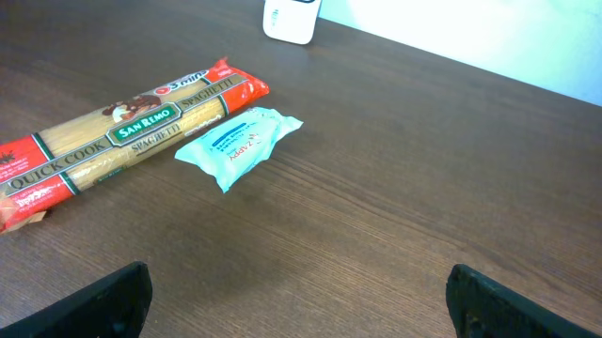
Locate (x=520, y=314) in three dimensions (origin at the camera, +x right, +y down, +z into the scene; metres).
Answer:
(0.048, 0.032, 0.065)

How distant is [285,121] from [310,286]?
184 millimetres

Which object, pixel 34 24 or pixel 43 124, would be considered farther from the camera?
pixel 34 24

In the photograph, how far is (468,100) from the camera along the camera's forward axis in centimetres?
50.5

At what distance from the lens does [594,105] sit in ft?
1.80

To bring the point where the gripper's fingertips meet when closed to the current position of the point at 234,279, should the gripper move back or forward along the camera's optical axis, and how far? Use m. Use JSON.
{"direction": "forward", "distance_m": 0.175}

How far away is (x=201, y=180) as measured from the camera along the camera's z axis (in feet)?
1.09

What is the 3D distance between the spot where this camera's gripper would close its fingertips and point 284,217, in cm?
22.3

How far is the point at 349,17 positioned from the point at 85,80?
19.14 inches

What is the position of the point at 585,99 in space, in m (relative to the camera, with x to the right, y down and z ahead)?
(0.528, -0.127, 0.556)

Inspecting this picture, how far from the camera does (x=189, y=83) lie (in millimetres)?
375

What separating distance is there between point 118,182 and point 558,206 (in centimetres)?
51.7

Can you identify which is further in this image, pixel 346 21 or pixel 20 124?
pixel 346 21

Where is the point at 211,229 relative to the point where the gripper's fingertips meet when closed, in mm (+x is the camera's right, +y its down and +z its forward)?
(-85, 26, 203)

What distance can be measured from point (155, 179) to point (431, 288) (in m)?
0.30

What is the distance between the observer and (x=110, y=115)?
330mm

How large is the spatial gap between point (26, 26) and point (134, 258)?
46.8cm

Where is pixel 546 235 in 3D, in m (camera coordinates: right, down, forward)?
(0.284, 0.077, 0.346)

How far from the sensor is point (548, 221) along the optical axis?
359 millimetres

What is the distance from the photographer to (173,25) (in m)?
0.54

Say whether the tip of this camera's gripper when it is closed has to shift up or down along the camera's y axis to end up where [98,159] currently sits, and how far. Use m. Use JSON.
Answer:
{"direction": "up", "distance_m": 0.043}

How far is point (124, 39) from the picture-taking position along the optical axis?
49.3 cm

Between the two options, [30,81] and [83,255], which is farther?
[30,81]

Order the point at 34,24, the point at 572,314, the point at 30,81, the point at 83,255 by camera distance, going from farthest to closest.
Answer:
the point at 34,24 > the point at 30,81 > the point at 572,314 > the point at 83,255

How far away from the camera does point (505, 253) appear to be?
1.061 ft

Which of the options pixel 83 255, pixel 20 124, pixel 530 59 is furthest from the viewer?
pixel 530 59

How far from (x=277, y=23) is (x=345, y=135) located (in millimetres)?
262
